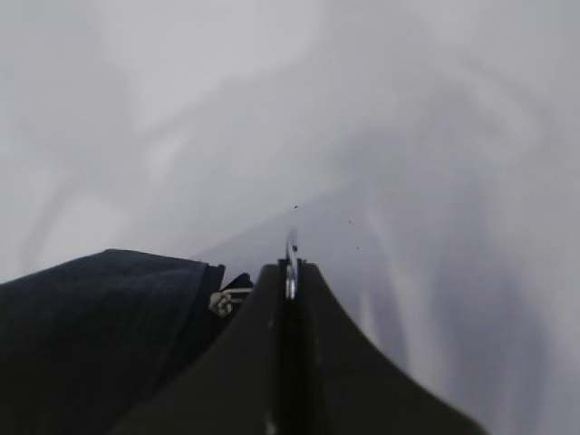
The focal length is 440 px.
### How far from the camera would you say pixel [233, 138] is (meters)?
0.295

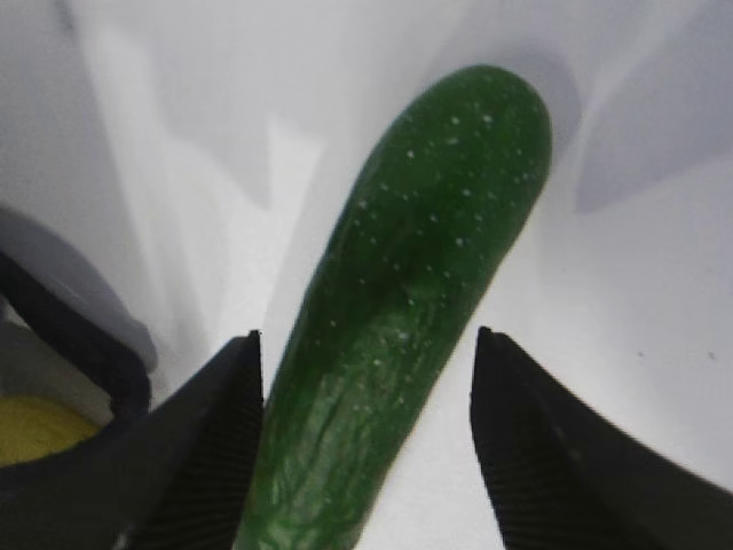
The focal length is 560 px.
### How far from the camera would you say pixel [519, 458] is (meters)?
0.091

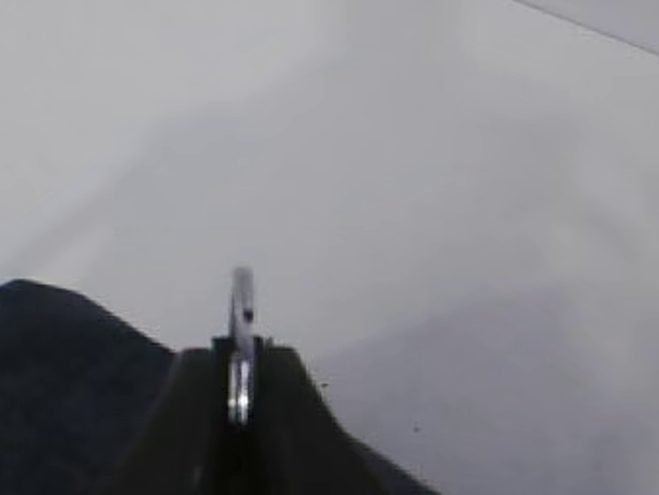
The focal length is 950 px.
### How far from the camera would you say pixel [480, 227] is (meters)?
0.380

